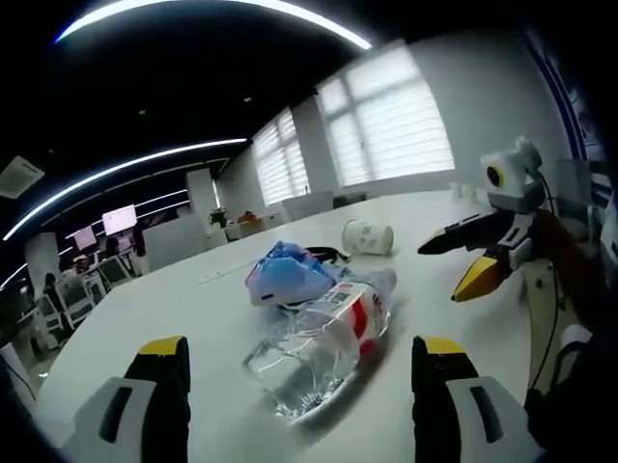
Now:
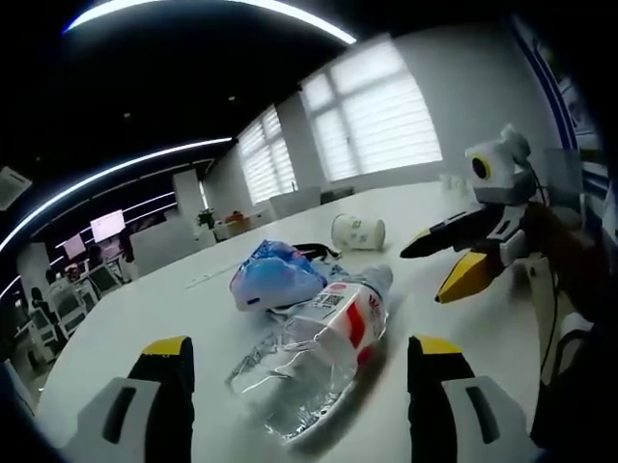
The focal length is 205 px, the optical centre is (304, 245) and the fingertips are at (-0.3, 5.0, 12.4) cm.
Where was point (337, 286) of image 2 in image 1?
[345, 285]
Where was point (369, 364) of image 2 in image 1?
[370, 356]
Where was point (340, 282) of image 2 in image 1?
[347, 281]
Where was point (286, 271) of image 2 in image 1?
[299, 270]
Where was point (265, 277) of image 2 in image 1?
[279, 275]
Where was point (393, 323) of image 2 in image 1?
[394, 322]
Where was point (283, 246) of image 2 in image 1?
[296, 248]
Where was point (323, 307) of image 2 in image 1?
[331, 302]
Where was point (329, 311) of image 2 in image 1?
[337, 305]
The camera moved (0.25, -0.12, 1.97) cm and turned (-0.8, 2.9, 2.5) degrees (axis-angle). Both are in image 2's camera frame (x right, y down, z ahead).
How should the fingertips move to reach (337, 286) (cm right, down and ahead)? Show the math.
Match in image 1: (345, 285)
Lens distortion: small
Without the rotation = (345, 285) rotated by (0.8, -2.9, -2.5) degrees = (336, 280)
Disparity in y = 280 - 286 = -6 px, too small to triangulate
Estimated depth ≈ 15.3 cm
Right of the camera = (x - centre x) · depth / focal length = (337 - 304) · 15.3 / 205 = 2.5 cm
Down from the camera = (y - centre y) · depth / focal length = (286 - 245) · 15.3 / 205 = 3.1 cm
From the fingertips = (right, down, depth) - fingertips = (2.5, 3.1, 15.3) - (-0.3, 5.0, 12.4) = (2.8, -1.9, 2.9) cm
Between the fingers? no
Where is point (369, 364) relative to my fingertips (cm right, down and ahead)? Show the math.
Match in image 1: (370, 356)
Lens distortion: too large to triangulate
Estimated depth ≈ 13.4 cm
Right of the camera ≈ 5.0 cm
Down from the camera ≈ 9.2 cm
From the fingertips = (right, down, depth) - fingertips = (5.0, 9.2, 13.4) - (-0.3, 5.0, 12.4) = (5.3, 4.2, 1.0) cm
Between the fingers? no
